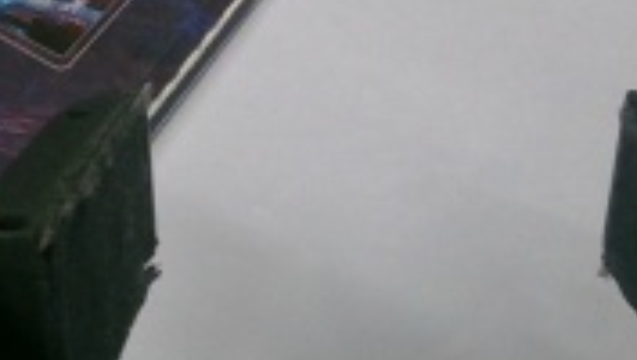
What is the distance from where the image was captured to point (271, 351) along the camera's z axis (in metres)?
0.140

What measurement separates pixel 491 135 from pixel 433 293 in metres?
0.041

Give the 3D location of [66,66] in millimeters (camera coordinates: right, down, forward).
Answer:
(-57, -26, 177)

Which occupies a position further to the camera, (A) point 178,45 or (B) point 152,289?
(A) point 178,45

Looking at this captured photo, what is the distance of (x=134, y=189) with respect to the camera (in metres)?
0.096

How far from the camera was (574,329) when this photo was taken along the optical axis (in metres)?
0.140

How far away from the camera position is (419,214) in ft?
0.513

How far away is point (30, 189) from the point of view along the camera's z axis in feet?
0.253

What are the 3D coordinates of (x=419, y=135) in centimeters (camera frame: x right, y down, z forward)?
(2.2, -1.0, 16.9)

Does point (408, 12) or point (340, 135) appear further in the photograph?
point (408, 12)

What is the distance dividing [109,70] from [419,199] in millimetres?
75

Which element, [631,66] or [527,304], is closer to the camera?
[527,304]

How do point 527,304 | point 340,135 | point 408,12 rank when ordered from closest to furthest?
point 527,304, point 340,135, point 408,12

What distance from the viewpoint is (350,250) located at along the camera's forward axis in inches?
5.97

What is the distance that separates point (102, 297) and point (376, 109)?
101 mm

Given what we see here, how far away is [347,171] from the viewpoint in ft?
0.537

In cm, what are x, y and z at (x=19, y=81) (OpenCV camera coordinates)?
(-6.7, -2.2, 17.5)

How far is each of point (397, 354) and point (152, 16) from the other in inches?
3.94

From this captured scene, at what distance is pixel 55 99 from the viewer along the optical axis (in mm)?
171

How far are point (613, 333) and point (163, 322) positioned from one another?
80mm

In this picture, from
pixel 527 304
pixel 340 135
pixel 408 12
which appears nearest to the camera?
pixel 527 304

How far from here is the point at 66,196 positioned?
76 millimetres
